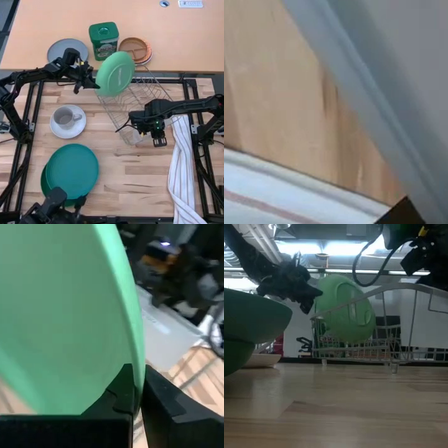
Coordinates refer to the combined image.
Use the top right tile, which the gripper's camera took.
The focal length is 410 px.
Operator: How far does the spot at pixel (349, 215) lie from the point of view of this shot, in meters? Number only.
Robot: 0.289
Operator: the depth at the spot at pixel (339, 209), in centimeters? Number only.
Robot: 28.9
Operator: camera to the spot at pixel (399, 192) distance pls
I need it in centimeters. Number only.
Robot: 27.2
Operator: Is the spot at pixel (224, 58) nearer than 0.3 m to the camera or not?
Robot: Yes.
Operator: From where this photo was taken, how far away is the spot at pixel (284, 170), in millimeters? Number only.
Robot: 286
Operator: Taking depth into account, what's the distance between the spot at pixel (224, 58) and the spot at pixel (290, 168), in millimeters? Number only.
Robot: 79
